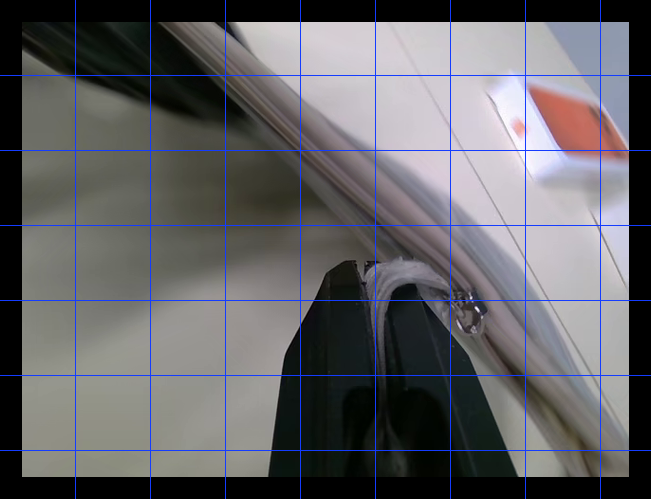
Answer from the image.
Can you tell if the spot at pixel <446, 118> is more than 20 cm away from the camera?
yes
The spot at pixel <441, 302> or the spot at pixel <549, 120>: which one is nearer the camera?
Closer: the spot at pixel <441, 302>
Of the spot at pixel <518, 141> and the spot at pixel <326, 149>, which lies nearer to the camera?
The spot at pixel <326, 149> is nearer the lens.
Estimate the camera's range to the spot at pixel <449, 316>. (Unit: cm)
The camera is 7.8 cm from the spot at pixel <449, 316>.
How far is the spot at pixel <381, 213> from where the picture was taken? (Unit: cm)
8.4 cm or so.
